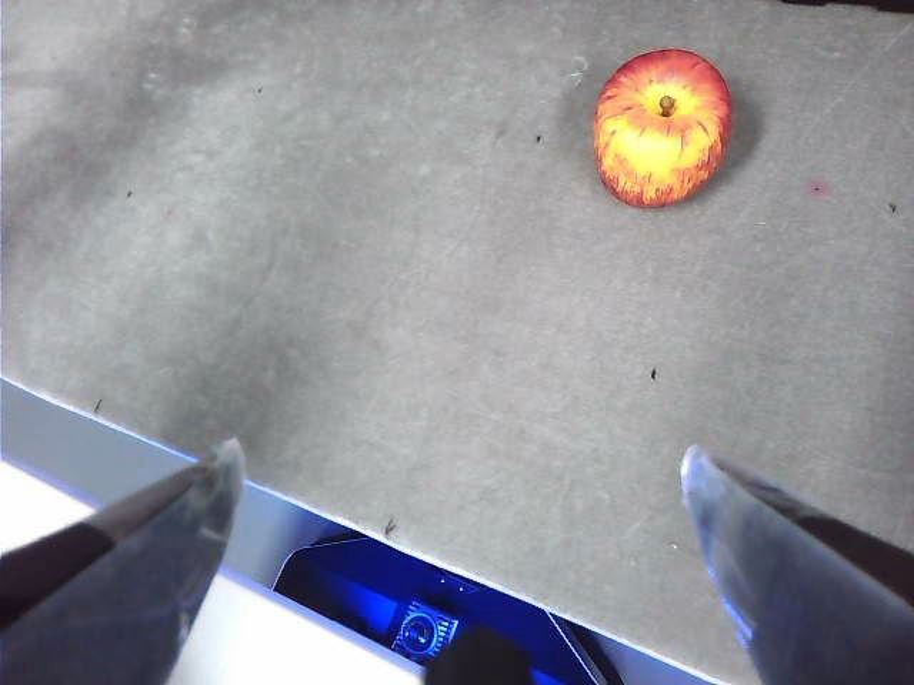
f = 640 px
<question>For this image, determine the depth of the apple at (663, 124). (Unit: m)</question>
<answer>About 0.309 m.</answer>
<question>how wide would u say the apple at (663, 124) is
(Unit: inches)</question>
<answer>About 2.5 in.</answer>
